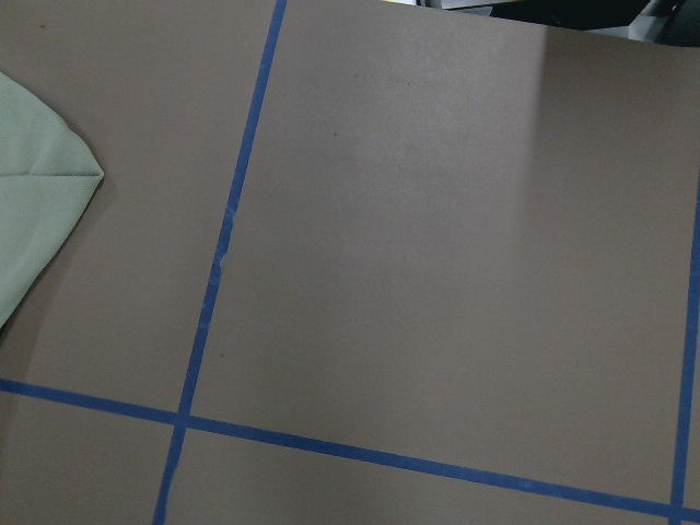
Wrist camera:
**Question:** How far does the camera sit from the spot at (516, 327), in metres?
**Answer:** Around 0.422 m.

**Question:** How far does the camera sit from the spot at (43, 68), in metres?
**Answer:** Around 0.465 m.

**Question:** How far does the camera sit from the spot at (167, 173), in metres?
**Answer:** Around 0.447 m.

